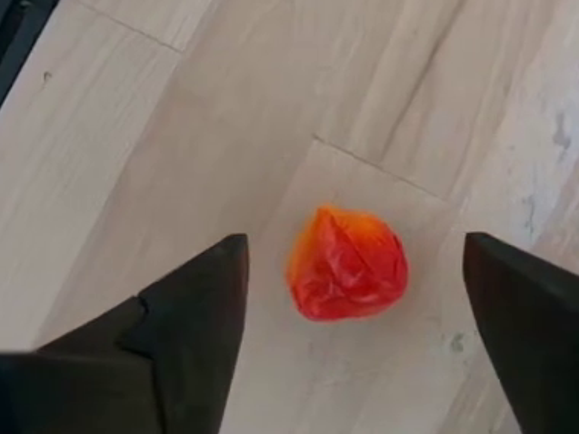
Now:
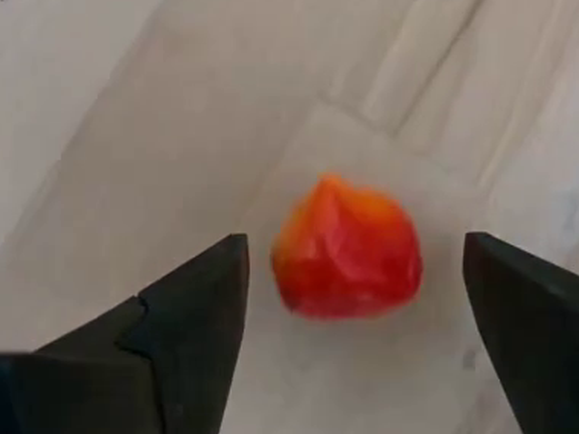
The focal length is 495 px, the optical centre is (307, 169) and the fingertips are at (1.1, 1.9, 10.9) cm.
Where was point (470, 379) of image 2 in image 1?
[459, 360]
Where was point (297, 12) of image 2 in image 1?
[288, 69]
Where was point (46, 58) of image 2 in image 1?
[86, 127]
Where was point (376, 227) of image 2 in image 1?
[366, 243]
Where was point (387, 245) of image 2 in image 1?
[377, 257]
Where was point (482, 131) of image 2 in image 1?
[449, 154]
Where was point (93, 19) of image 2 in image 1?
[121, 91]
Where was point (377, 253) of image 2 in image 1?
[368, 264]
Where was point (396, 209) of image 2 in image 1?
[382, 227]
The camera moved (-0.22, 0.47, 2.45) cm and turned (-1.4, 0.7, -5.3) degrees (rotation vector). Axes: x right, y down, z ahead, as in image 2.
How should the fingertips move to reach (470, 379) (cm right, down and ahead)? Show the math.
In image 1: (459, 360)
Lens distortion: small
Without the rotation = (459, 360) rotated by (1.4, -0.7, 5.3) degrees = (434, 358)
Disparity in x = 434 - 470 = -36 px
Pixels from centre = 434 - 307 = 127 px
Depth = (focal length * move right - pixels from centre * move ahead) / disparity = (495 * (-0.22) - 127 * 2.45) / (-36) = (-108.9 - 311.15) / (-36) = -420.05 / (-36) = 11.7 cm
Right of the camera = (x - centre x) * depth / focal length = (470 - 307) * 11.7 / 495 = 3.9 cm
Down from the camera = (y - centre y) * depth / focal length = (379 - 169) * 11.7 / 495 = 5.0 cm
Offset = (right, down, depth) - fingertips = (3.9, 5.0, 11.7) - (1.1, 1.9, 10.9) = (2.8, 3.1, 0.8) cm
Is that point where the fingertips would close? no
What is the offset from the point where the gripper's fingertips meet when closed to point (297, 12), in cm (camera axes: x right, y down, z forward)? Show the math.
In image 1: (288, 69)
Lens distortion: small
Without the rotation = (288, 69) rotated by (1.4, -0.7, 5.3) degrees = (292, 55)
Disparity in y = 55 - 12 = 43 px
Pixels from centre = 55 - 169 = -114 px
Depth = (focal length * move down - pixels from centre * move ahead) / disparity = (495 * 0.47 - (-114) * 2.45) / 43 = (232.65 - (-279.3)) / 43 = 511.95 / 43 = 11.9 cm
Right of the camera = (x - centre x) * depth / focal length = (297 - 307) * 11.9 / 495 = -0.2 cm
Down from the camera = (y - centre y) * depth / focal length = (12 - 169) * 11.9 / 495 = -3.8 cm
Offset = (right, down, depth) - fingertips = (-0.2, -3.8, 11.9) - (1.1, 1.9, 10.9) = (-1.3, -5.7, 1.0) cm
Is that point where the fingertips would close? no
